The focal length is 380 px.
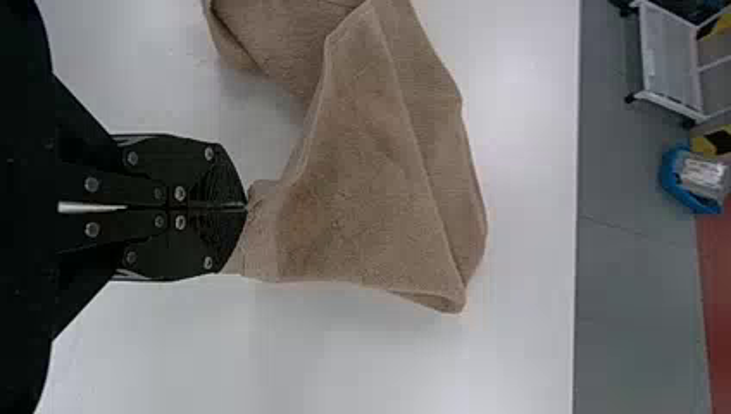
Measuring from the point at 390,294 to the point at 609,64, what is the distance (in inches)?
78.74

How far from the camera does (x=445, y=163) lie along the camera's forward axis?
0.366 m

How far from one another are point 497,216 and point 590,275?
52.00 inches

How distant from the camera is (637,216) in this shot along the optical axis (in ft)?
5.341

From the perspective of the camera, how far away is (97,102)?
0.995 ft

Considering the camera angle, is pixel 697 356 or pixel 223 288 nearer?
pixel 223 288

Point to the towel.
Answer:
(371, 173)

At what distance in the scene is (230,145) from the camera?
1.066ft

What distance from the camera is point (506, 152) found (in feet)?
1.391

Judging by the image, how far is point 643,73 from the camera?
5.711 feet

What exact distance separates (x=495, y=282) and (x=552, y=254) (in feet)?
0.269

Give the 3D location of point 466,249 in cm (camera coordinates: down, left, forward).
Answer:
(4.2, -9.1, 35.8)

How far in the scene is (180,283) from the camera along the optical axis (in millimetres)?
292

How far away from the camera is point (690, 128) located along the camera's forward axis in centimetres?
187.1

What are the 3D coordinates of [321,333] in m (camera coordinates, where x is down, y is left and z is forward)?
(0.109, 0.042, 0.317)

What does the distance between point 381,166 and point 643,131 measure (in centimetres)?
198.2

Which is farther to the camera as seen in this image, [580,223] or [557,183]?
[580,223]

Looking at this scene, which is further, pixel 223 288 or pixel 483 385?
pixel 483 385
